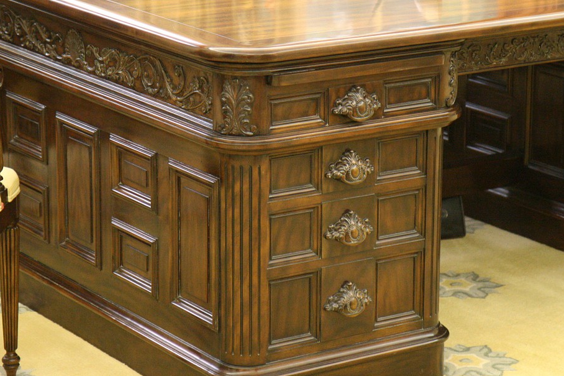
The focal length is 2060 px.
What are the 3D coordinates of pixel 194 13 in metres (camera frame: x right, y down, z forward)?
(-0.18, -0.36, 4.28)

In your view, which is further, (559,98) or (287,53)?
(559,98)

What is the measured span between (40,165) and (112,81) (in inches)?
25.8

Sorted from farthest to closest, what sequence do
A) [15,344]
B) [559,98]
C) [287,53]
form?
1. [559,98]
2. [15,344]
3. [287,53]

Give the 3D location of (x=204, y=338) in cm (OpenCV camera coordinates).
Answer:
(-16, 31, 429)

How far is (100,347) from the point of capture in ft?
15.9

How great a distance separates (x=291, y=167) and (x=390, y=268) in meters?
0.43

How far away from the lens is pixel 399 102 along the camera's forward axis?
13.7ft

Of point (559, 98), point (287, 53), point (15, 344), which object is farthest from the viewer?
point (559, 98)

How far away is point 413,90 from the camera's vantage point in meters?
4.18

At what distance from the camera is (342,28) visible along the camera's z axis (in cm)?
404

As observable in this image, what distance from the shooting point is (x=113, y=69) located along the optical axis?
14.5 ft

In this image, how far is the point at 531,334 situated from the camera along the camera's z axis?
5017 millimetres

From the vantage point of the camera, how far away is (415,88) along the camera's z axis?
165 inches

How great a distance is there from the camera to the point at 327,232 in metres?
4.20

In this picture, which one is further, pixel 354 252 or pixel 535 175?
pixel 535 175

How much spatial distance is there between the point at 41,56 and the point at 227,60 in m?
1.15

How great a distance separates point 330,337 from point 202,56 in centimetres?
79

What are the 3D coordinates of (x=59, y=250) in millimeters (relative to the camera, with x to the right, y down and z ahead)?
(-539, 151, 5018)

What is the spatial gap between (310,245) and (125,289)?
25.0 inches

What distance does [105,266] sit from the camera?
4747 millimetres

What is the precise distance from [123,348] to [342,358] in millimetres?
628
